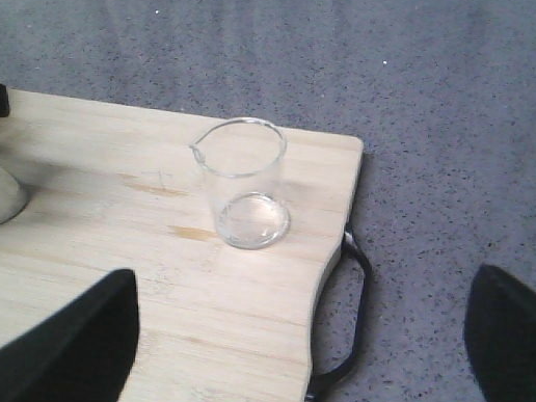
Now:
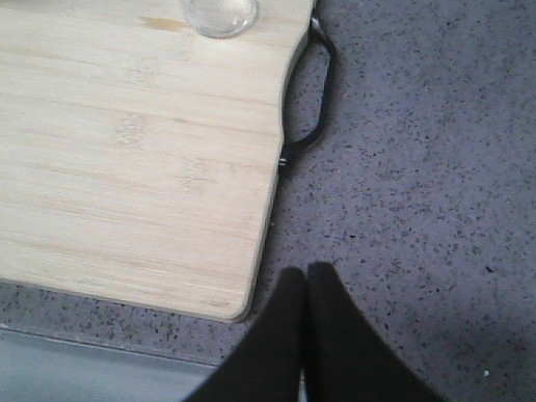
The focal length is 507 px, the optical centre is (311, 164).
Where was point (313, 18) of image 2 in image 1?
[346, 232]
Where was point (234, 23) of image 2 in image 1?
[264, 234]
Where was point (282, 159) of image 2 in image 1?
[308, 395]
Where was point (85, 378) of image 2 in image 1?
out of view
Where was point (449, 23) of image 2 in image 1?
[490, 244]
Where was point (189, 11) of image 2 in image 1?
[220, 221]
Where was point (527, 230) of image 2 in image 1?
out of view
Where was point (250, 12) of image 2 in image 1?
[282, 224]
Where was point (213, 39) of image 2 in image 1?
[241, 250]
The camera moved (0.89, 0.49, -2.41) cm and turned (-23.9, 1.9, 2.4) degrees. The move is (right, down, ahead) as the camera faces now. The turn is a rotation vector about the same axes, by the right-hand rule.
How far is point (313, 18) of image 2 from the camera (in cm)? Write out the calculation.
Same point in image 1: (346, 232)
Lens distortion: small
Without the rotation = (346, 232) rotated by (23.9, -1.9, -2.4) degrees = (328, 15)
Parallax in x = 328 - 313 = 15 px
Pixels from centre = 328 - 311 = 17 px
Depth = (focal length * move right - pixels from centre * move ahead) / parallax = (507 * 0.89 - 17 * (-2.41)) / 15 = (451.23 - (-40.97)) / 15 = 492.2 / 15 = 32.8 cm
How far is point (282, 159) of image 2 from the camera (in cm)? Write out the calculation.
Same point in image 1: (308, 395)
Lens distortion: small
Without the rotation = (308, 395) rotated by (23.9, -1.9, -2.4) degrees = (297, 170)
Parallax in x = 297 - 282 = 15 px
Pixels from centre = 297 - 311 = -14 px
Depth = (focal length * move right - pixels from centre * move ahead) / parallax = (507 * 0.89 - (-14) * (-2.41)) / 15 = (451.23 - 33.74) / 15 = 417.49 / 15 = 27.8 cm
